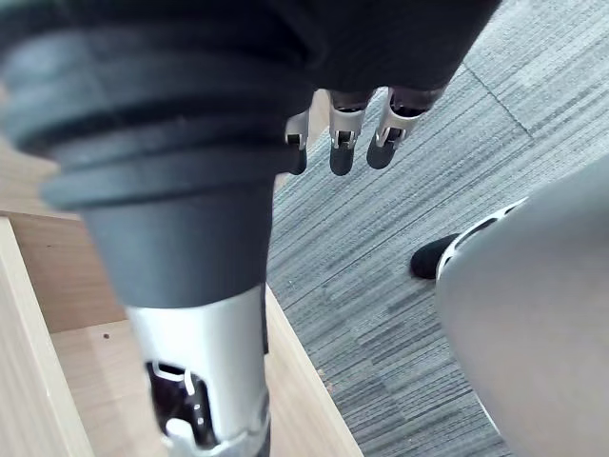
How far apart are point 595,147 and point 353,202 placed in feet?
1.361

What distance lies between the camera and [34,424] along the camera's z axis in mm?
208

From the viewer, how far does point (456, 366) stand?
530mm

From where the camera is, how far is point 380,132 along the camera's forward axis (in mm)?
159

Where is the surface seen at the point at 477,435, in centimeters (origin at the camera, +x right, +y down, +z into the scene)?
(32.3, 35.0, 50.7)

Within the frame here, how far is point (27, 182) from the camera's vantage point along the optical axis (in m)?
0.291

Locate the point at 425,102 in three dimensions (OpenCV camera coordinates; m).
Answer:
(0.050, -0.054, 0.111)

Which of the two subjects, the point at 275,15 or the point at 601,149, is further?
the point at 601,149

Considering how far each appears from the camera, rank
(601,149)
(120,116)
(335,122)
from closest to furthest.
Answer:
(120,116) → (335,122) → (601,149)

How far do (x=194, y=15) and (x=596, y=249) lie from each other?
15.3 cm

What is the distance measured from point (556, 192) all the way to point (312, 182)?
0.552 metres

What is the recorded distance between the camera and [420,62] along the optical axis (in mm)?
71

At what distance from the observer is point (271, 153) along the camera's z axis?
5.5 cm

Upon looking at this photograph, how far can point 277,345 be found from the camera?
0.620 m

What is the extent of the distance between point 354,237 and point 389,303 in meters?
0.154

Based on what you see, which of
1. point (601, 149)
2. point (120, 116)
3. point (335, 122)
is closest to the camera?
point (120, 116)

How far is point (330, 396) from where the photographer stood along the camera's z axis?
0.617 meters

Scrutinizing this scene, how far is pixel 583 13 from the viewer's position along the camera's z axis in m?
0.479

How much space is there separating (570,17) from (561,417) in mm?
708

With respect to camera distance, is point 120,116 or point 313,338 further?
point 313,338

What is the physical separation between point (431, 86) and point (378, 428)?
0.661 m

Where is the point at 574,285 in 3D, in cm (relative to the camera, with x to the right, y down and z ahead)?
(11.3, 1.8, 11.5)

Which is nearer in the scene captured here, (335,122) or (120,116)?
(120,116)
